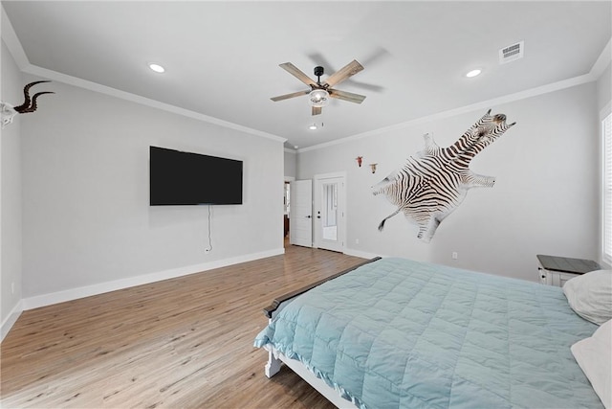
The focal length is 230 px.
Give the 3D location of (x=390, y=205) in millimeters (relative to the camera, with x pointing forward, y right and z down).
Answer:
(4785, 1783, 20)

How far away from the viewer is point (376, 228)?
5.03 m

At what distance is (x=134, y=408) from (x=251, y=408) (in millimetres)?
745

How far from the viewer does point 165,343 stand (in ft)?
6.84

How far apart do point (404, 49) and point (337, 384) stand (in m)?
2.93

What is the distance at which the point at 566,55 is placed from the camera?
8.04 feet

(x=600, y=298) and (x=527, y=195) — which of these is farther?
(x=527, y=195)

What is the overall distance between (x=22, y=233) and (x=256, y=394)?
131 inches

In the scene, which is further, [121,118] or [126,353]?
[121,118]

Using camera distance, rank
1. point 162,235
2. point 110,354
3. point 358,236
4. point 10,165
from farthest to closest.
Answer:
point 358,236
point 162,235
point 10,165
point 110,354

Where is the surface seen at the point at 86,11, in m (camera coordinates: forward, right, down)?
(1.89, -1.83, -1.60)

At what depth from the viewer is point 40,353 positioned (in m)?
1.94

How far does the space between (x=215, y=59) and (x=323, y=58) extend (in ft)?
3.92

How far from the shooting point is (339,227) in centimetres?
575

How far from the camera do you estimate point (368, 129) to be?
495 centimetres

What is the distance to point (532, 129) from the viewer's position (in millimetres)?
3281

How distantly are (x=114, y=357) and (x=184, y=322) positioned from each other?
2.03 ft

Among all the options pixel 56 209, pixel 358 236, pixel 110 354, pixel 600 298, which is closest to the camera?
pixel 600 298

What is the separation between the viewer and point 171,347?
203 cm

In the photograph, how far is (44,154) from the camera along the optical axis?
2.79m

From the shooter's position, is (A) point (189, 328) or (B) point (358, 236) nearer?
(A) point (189, 328)

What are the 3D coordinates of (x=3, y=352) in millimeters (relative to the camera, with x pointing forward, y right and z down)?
(1929, -2571, 1259)

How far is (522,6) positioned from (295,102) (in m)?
2.56
